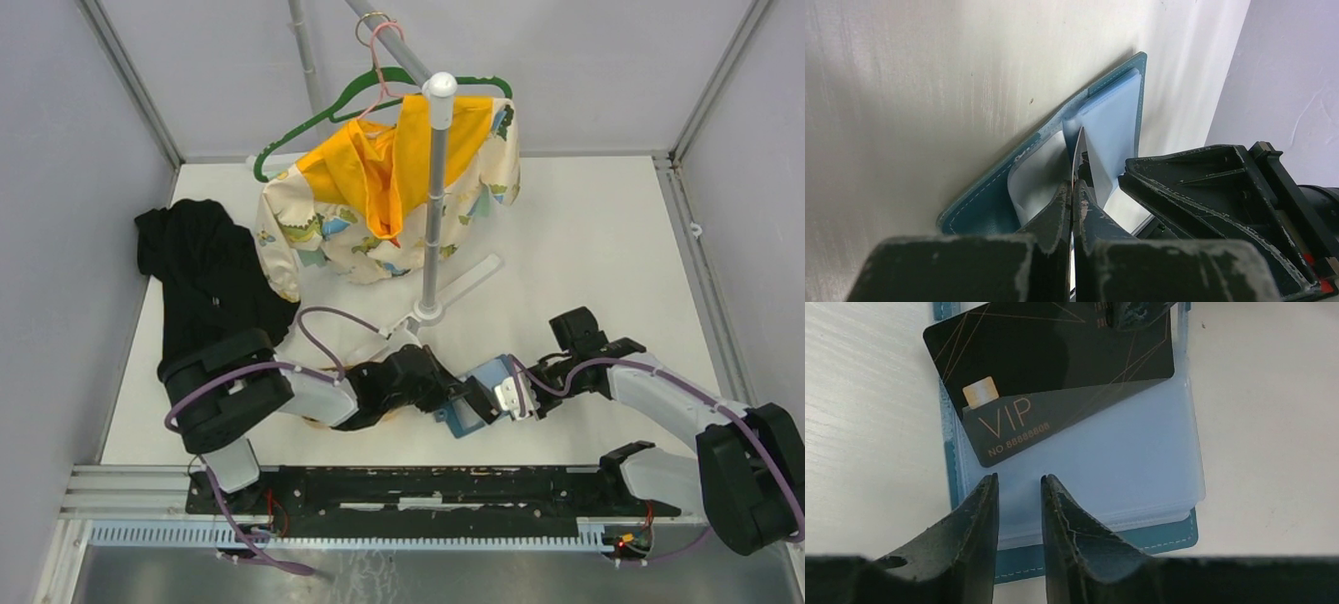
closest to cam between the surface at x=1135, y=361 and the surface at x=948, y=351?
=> surface at x=948, y=351
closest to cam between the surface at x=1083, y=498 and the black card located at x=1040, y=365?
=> black card located at x=1040, y=365
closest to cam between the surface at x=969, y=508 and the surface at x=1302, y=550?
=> surface at x=969, y=508
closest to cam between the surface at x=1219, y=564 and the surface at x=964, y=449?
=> surface at x=1219, y=564
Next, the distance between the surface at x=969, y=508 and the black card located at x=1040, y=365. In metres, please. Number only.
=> 0.060
